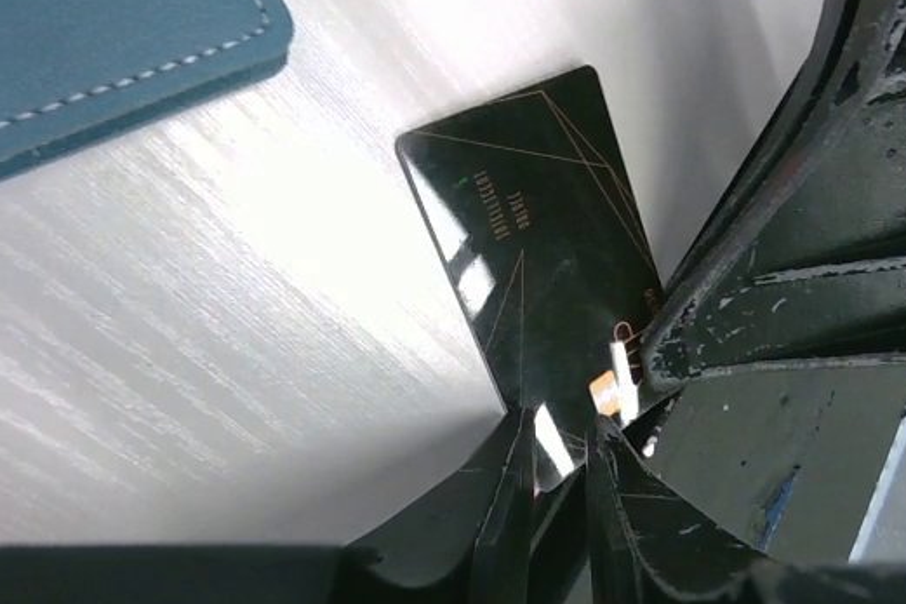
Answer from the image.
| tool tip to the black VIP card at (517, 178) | 56 mm |
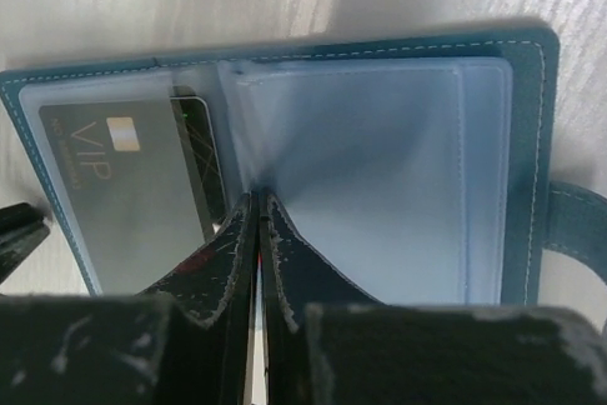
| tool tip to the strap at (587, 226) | 87 mm |
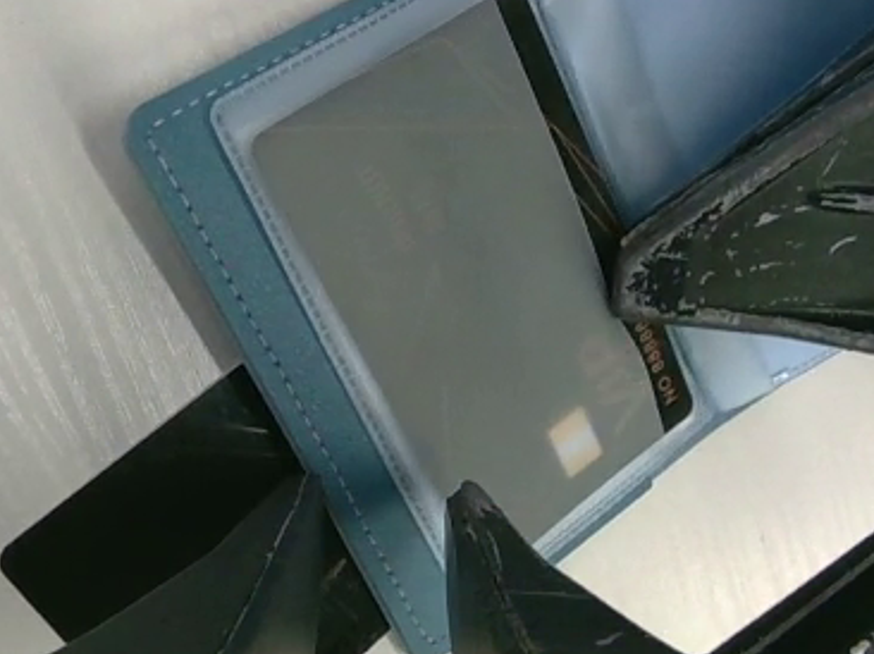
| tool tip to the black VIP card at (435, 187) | 52 mm |
